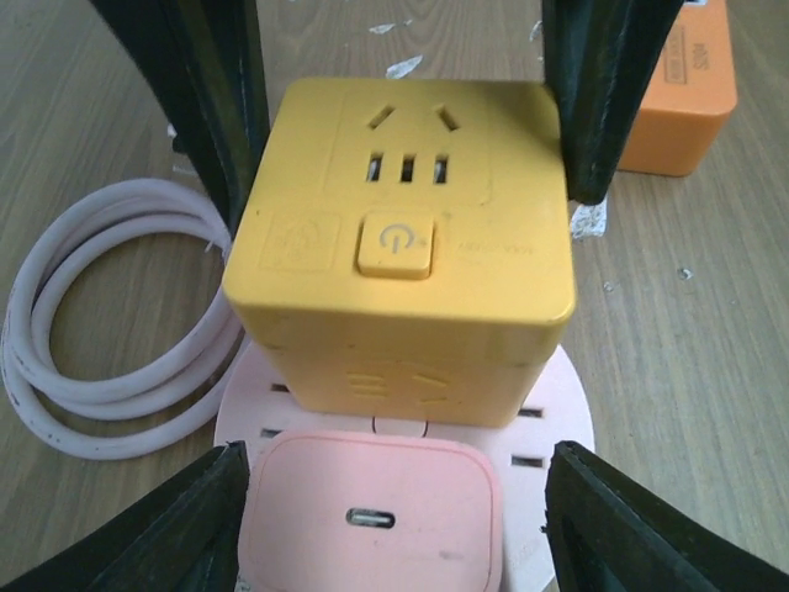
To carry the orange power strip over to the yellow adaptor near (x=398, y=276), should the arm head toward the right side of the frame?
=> no
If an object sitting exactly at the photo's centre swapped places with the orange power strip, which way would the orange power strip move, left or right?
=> left
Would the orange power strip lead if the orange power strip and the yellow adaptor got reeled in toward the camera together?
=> no
